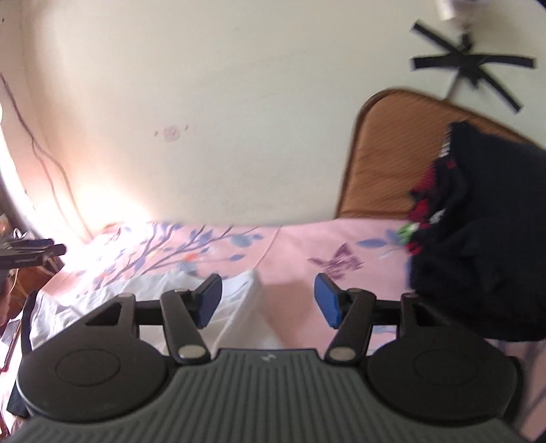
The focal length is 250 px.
Looking at this photo, what's the depth of the pink bedsheet near (300, 252)? A rough figure will do.
Answer:
33cm
How far away from the viewer does the surface at (74, 137) sit? A rough figure will do.
Answer:
41cm
How far apart are the surface at (182, 47) and the surface at (312, 71) in real space, point to point? A rough figure will do.
Answer:
17cm
Checking: how far is the surface at (193, 129) from my camera right now? A rough figure will do.
Answer:
30cm
Kindly provide the distance between the pink bedsheet near (300, 252) and the surface at (193, 129). A rough figure will do.
Answer:
21cm
Let me know whether the surface at (312, 71) is farther from the camera than 50cm. Write 1 for yes and 0 for no.
Answer:
0
